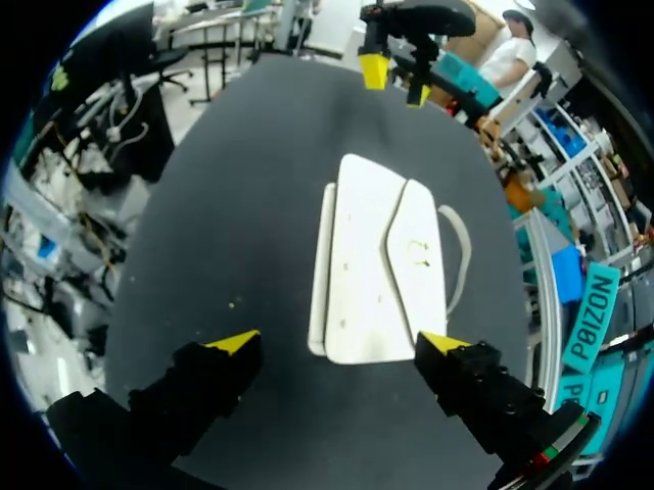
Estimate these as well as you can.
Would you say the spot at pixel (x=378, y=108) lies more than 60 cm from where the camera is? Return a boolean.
False
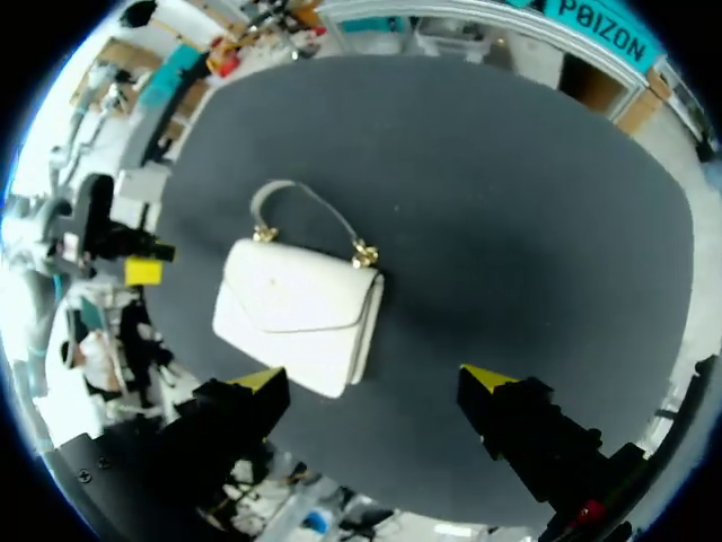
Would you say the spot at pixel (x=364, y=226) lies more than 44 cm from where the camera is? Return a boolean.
False
